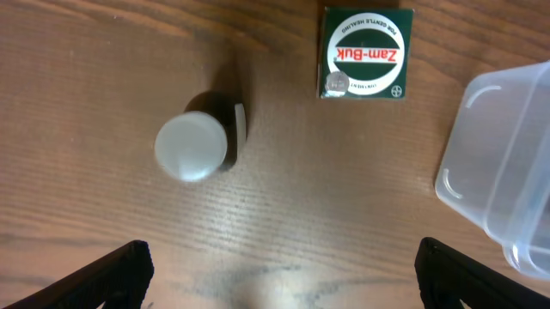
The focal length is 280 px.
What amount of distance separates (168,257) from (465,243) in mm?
274

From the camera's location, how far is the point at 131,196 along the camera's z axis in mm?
241

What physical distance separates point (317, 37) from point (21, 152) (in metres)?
0.26

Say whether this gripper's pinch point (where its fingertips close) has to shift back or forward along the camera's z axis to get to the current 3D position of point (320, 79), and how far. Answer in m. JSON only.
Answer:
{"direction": "forward", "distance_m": 0.112}

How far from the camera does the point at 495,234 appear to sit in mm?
164

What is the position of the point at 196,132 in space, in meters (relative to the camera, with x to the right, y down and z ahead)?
(-0.035, -0.010, 0.122)

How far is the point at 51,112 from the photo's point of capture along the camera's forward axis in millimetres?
226

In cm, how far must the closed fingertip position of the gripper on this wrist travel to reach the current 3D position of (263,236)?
16.1

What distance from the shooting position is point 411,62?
22.6 centimetres

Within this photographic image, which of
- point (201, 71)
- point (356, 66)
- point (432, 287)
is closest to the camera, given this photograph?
point (432, 287)

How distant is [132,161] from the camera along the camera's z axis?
23.5 centimetres

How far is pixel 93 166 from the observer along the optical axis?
0.23 m

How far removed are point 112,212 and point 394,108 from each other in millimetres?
259

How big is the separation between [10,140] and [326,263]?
0.29 meters

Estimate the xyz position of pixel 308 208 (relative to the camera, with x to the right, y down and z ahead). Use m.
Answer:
(0.028, 0.047, 0.247)

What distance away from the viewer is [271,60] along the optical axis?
0.732 feet

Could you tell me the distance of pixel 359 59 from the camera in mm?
199

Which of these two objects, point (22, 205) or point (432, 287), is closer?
point (432, 287)

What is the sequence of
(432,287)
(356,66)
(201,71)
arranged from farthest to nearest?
(201,71) → (356,66) → (432,287)

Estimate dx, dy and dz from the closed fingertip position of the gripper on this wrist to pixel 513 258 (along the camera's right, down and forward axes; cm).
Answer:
(13.1, 2.3, 5.7)

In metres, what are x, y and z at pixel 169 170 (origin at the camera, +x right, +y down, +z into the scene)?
(-0.048, 0.007, 0.125)

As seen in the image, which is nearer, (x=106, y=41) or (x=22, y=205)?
(x=106, y=41)

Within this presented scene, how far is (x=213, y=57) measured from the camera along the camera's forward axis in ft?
0.73

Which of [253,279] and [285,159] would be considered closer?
[285,159]

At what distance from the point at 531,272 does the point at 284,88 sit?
0.636ft

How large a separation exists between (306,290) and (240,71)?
0.21 meters

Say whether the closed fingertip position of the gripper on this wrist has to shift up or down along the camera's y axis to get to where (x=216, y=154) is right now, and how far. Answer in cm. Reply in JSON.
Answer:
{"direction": "up", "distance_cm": 3.4}
